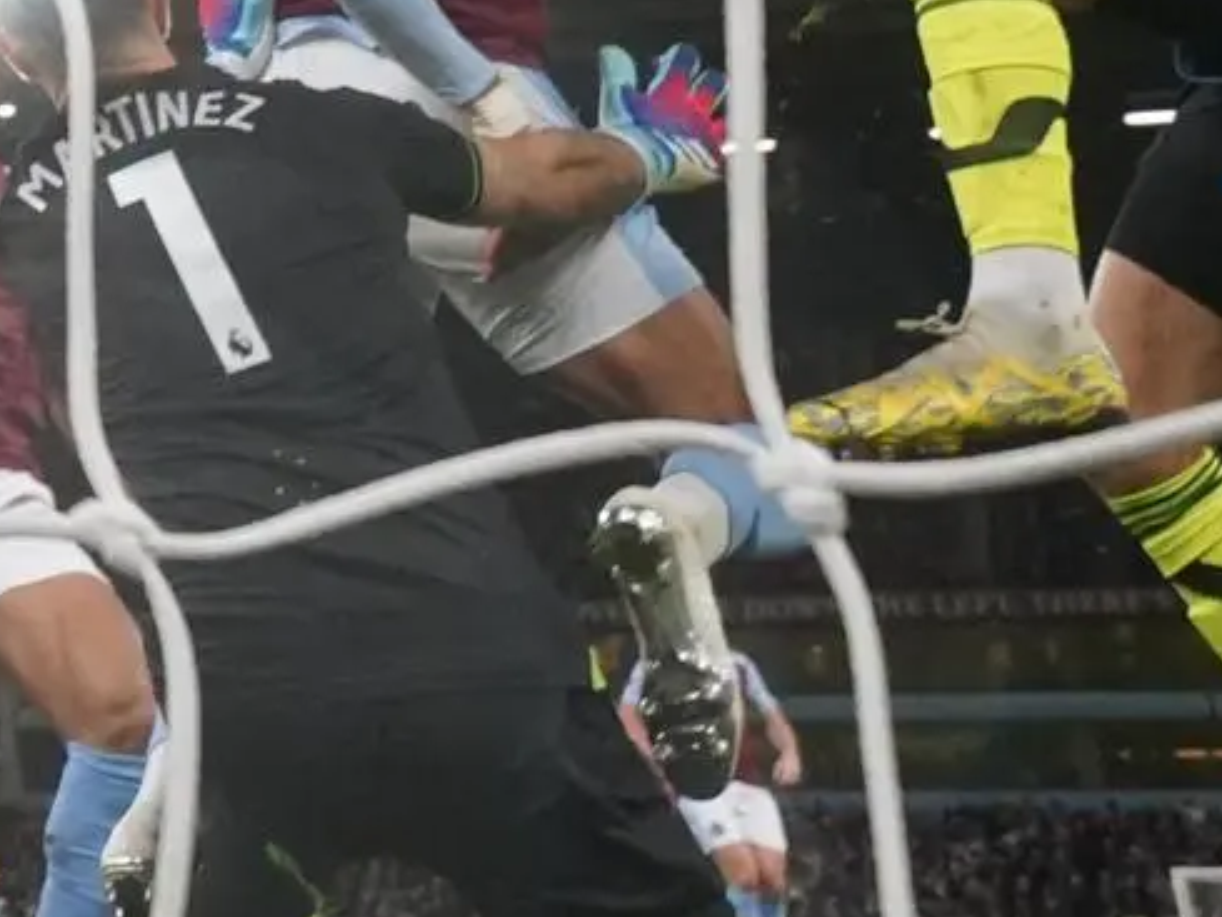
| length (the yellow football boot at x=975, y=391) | 0.31 m |
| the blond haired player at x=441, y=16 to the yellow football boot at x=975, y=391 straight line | 0.80 m |
